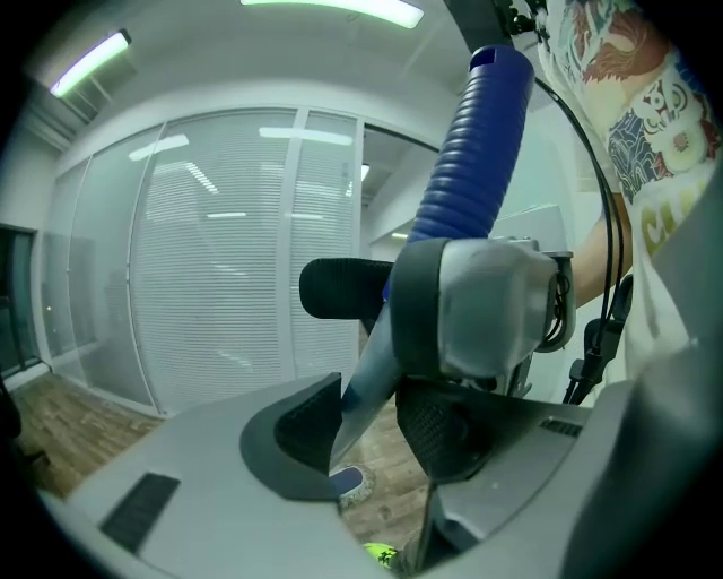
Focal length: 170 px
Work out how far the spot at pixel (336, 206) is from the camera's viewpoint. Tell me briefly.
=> Approximately 1125 mm.
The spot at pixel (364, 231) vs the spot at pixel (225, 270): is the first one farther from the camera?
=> yes
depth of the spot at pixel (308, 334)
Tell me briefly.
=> Depth: 1122 mm.
